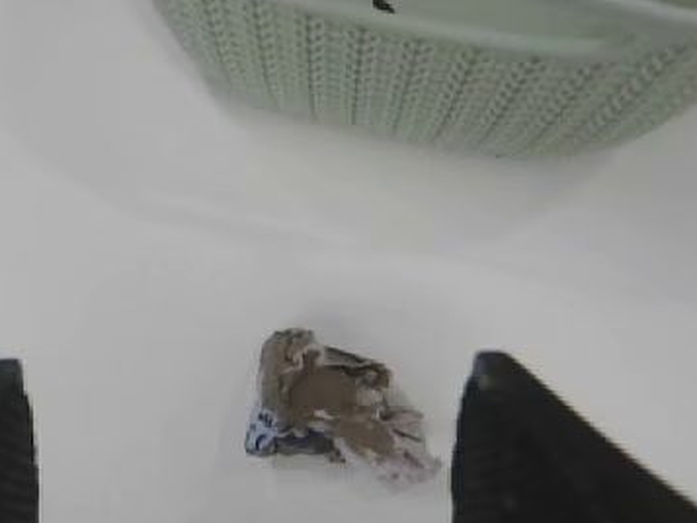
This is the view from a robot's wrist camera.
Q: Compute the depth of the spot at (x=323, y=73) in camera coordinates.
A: About 20.5 cm
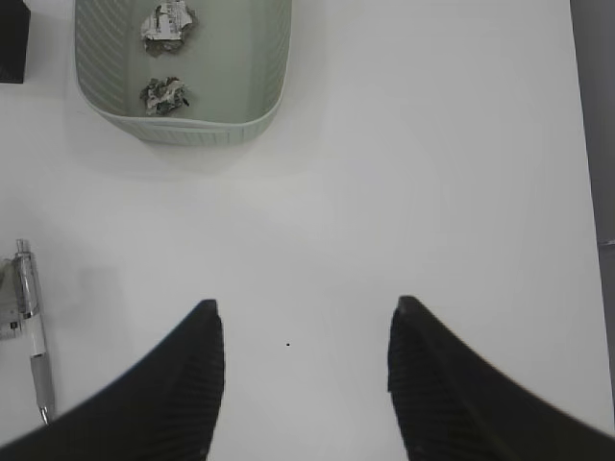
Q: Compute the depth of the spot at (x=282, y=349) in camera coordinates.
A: About 41.1 cm
